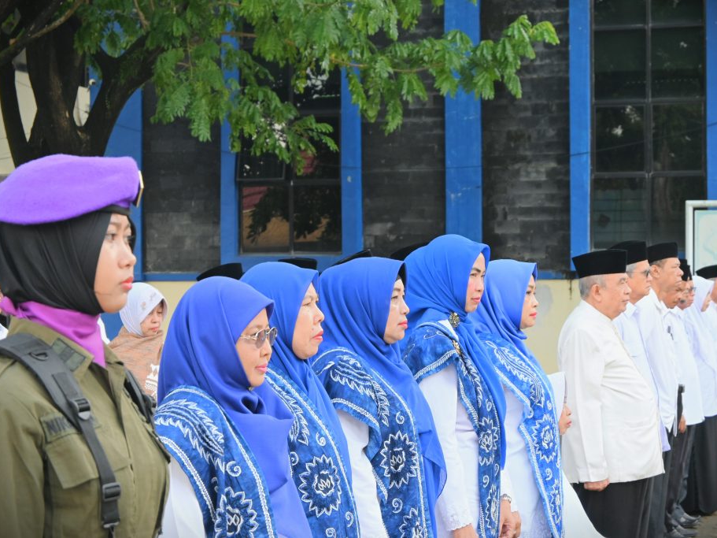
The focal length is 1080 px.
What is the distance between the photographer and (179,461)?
2.87 m

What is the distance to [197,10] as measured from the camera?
8321 millimetres

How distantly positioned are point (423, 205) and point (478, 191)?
2.29ft

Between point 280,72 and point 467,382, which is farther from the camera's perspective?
point 280,72

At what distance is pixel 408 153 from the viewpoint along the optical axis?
13126 millimetres

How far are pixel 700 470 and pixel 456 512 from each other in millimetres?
5344

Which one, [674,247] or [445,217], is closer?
[674,247]

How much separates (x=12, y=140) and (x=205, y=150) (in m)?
4.49

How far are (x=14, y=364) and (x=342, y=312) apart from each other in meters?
2.21

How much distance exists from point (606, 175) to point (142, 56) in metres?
6.32

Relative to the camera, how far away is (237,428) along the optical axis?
120 inches

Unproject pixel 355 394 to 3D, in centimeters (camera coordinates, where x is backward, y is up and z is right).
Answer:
(-398, -46, -1)

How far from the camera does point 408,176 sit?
13.1m

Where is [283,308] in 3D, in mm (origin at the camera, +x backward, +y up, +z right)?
(-3765, -137, -260)

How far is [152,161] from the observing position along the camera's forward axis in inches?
530

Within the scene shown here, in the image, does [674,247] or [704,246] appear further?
[704,246]

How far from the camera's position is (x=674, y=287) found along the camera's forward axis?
8228 millimetres

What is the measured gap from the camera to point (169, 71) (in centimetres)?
823

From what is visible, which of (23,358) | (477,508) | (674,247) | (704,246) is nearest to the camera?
(23,358)

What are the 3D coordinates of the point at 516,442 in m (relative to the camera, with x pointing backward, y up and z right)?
(-5.26, -0.85, 0.77)

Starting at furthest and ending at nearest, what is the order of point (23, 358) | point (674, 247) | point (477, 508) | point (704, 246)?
point (704, 246), point (674, 247), point (477, 508), point (23, 358)

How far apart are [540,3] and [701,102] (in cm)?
226

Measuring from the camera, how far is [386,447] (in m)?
4.11
